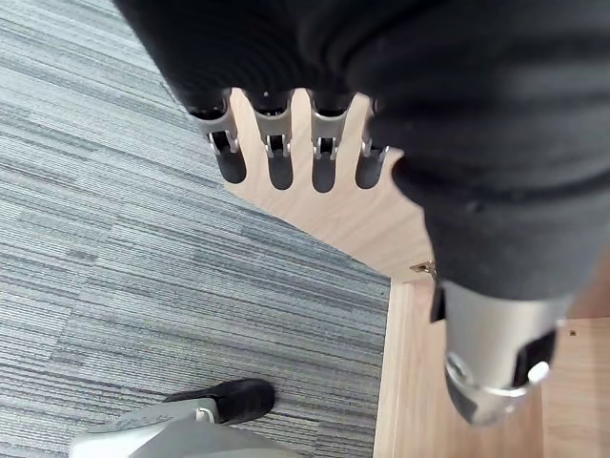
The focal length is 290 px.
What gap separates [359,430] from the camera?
56.0cm

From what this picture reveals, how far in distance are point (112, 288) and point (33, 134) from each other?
0.337 m

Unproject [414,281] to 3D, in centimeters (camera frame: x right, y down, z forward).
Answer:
(20.3, 8.7, 59.3)

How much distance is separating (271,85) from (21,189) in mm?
666

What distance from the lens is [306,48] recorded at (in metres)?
0.061

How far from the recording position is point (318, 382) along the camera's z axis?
1.846 ft

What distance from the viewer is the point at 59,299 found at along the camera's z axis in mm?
476

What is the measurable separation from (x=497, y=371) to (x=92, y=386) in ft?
1.935

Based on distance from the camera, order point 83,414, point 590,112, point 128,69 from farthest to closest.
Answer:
point 128,69
point 83,414
point 590,112

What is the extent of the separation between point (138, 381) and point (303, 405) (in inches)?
11.24

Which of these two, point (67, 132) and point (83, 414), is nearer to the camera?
point (83, 414)

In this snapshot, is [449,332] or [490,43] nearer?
[490,43]

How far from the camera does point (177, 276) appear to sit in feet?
1.780

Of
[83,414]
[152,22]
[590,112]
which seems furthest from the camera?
[83,414]

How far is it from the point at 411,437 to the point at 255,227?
1.603 feet

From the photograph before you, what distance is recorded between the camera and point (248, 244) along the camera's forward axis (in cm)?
60.1

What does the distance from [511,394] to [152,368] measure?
0.557 metres

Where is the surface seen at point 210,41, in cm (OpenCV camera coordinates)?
(-2.3, -4.3, 6.3)

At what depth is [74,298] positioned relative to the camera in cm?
48.3

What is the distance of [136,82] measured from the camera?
63.7 centimetres

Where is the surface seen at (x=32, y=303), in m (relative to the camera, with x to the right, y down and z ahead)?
(-0.452, 0.105, 0.464)

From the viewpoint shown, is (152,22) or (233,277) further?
(233,277)

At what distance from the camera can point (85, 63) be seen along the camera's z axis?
61.4 cm
